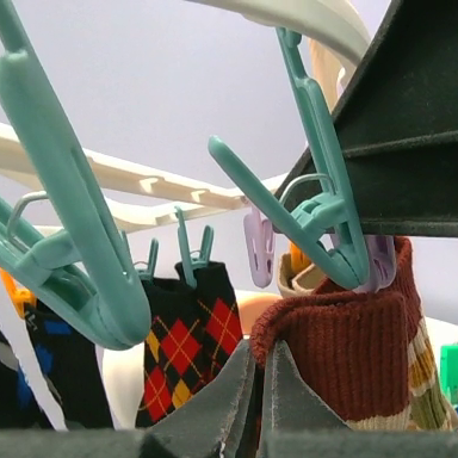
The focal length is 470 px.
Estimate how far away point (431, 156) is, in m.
0.12
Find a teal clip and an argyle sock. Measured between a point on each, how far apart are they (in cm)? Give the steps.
Teal clip: pixel (332, 209), depth ≈ 13.1 cm
Argyle sock: pixel (175, 360), depth ≈ 43.2 cm
Gap in the image plane ≈ 14.4 cm
Depth gap = 43.2 - 13.1 = 30.1 cm
Distance = √(gap in the image plane² + depth gap²) = √(14.4² + 30.1²) = 33.4 cm
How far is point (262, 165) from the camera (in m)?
0.80
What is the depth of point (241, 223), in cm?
76.8
